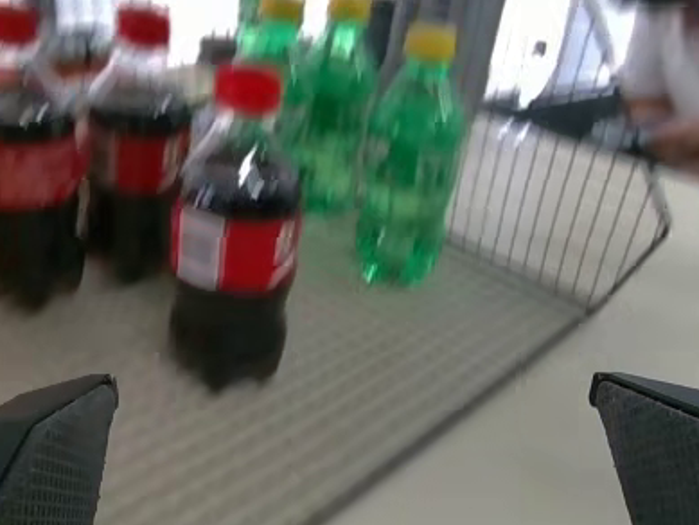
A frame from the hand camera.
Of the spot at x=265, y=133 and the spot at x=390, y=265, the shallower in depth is the spot at x=265, y=133.
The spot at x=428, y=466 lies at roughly 326 mm from the camera.
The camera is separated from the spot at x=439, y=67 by 429 mm.
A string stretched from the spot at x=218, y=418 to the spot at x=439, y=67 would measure 241 mm.
